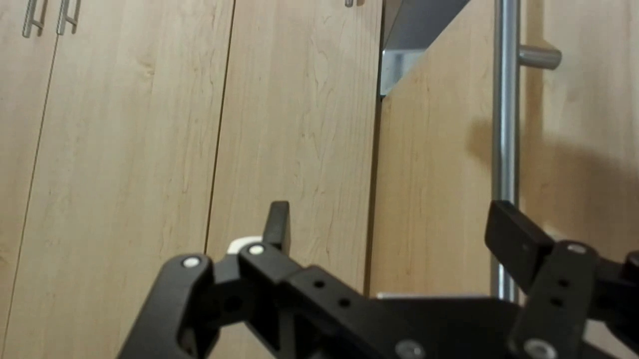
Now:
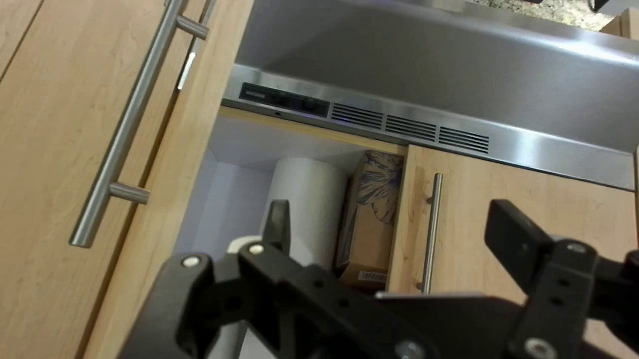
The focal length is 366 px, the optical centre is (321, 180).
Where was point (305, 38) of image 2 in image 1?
out of view
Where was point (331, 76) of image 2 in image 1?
hidden
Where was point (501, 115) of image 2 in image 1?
out of view
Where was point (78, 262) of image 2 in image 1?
hidden
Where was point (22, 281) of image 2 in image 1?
hidden
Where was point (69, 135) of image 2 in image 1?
[290, 170]
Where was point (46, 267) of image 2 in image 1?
hidden
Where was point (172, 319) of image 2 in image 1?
on the gripper
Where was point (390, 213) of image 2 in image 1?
out of view
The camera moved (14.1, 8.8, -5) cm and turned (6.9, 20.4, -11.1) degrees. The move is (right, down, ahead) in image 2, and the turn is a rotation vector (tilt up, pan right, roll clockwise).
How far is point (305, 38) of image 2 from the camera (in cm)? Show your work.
Match in image 1: out of view, so can't triangulate
Depth by eye ≈ 54.0 cm
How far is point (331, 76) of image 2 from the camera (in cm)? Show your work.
Match in image 1: hidden, so can't triangulate
Depth by eye ≈ 58.7 cm
